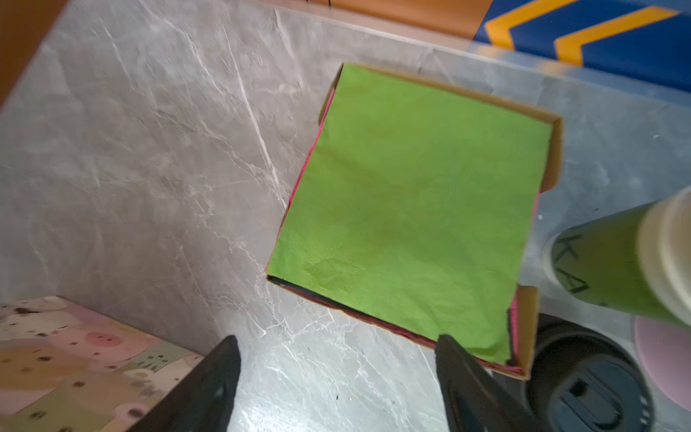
### Distance from point (477, 183) to point (353, 289)? (Unit: inches) Tell me briefly.
5.6 inches or so.

### depth check: point (337, 253) vs point (366, 58), which is farther
Answer in a sentence.
Point (366, 58) lies farther out.

### How far is point (353, 289) from where the picture was taken? (Unit: inches) Tell me briefly.
7.9 inches or so.

### Check which of point (344, 399) and point (166, 182) is farther from the camera. Tell me briefly.
Point (166, 182), by depth.

